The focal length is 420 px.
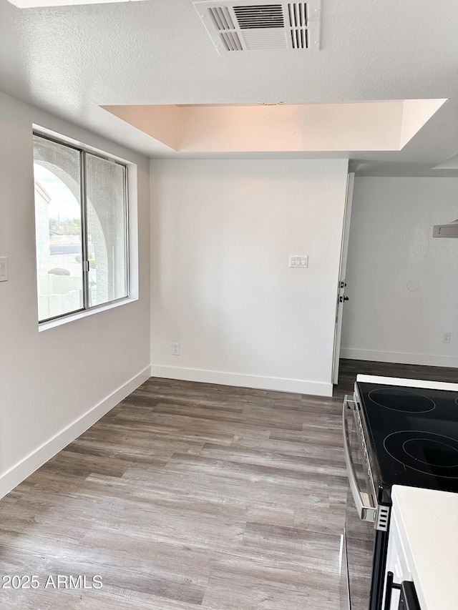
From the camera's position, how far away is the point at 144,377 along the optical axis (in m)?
4.28

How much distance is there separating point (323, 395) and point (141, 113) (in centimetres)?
292

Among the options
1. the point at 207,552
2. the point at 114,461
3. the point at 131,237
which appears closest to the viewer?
the point at 207,552

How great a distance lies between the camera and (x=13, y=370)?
243 centimetres

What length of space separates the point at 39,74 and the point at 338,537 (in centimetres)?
271

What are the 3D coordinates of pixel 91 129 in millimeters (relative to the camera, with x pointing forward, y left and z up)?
(2961, 966, 1241)

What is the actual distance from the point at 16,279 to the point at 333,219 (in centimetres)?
264

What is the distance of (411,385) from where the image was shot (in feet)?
6.43

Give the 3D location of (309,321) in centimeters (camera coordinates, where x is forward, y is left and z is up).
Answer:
(401, -77, -16)

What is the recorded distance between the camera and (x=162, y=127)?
3316 millimetres

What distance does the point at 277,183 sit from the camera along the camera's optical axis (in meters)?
3.86

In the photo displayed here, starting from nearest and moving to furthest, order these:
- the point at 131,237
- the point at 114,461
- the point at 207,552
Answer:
1. the point at 207,552
2. the point at 114,461
3. the point at 131,237

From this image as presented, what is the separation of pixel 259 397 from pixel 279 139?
7.59ft

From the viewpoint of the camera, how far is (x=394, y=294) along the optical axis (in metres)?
5.08

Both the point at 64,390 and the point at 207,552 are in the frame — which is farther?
the point at 64,390

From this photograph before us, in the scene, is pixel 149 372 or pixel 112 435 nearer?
pixel 112 435

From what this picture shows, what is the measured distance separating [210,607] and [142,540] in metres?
0.51

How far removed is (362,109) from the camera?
11.0 feet

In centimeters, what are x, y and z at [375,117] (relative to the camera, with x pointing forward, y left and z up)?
(329, -115, 147)

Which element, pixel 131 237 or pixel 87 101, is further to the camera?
pixel 131 237

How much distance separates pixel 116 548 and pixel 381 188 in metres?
4.50

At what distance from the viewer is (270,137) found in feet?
11.5

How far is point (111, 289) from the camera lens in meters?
3.70
